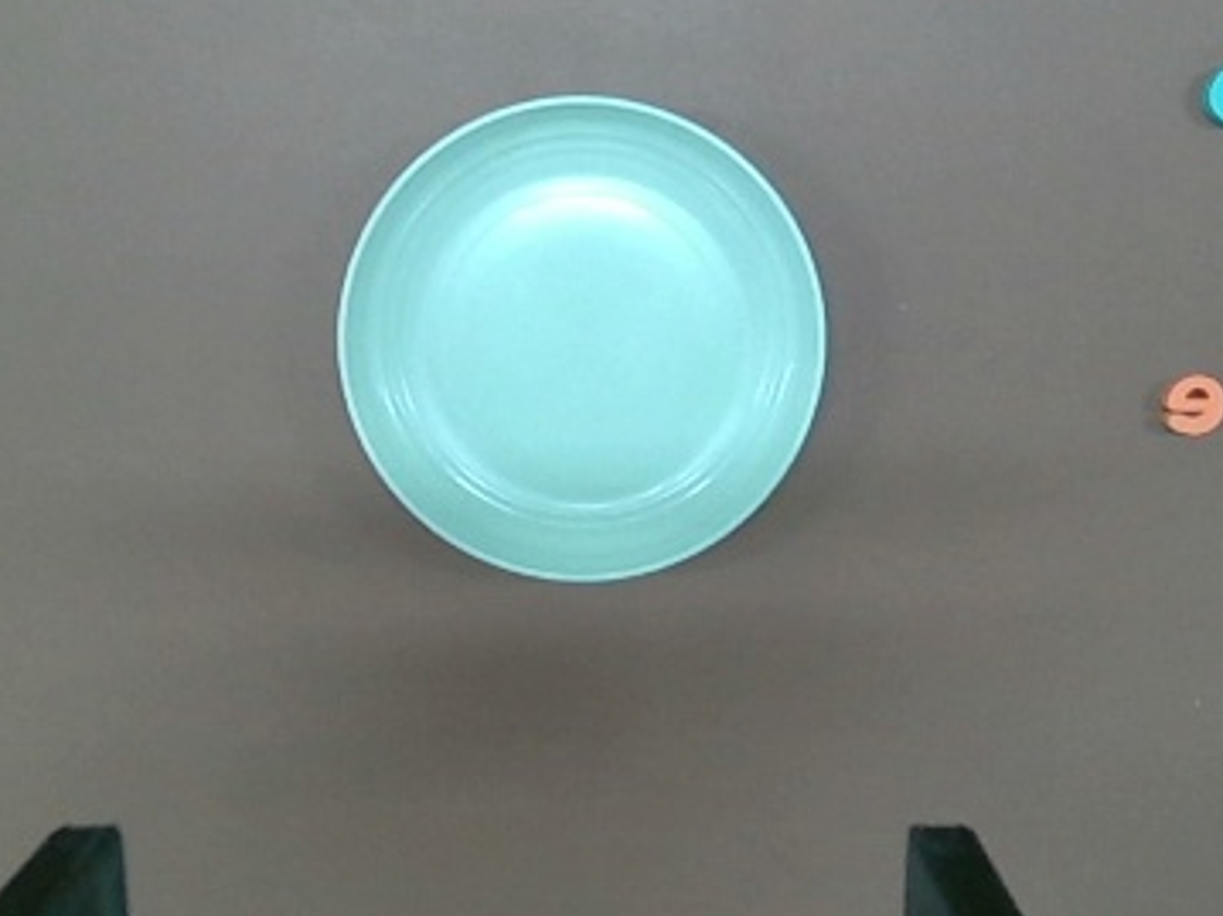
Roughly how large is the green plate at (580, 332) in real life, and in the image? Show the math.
True span ≈ 19.6 cm
Edge pixels: (365, 230), (798, 446)
Span in the image = √((798 - 365)² + (446 - 230)²) = 484 px
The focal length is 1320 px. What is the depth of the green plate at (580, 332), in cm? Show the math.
Distance = focal length × true span / span in the image = 1320 × 19.6 / 484 = 53.5 cm
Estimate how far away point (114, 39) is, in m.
0.54
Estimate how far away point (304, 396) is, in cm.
56.1
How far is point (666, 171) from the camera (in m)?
0.54
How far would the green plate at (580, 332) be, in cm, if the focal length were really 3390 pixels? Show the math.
Distance = focal length × true span / span in the image = 3390 × 19.6 / 484 = 137.3 cm
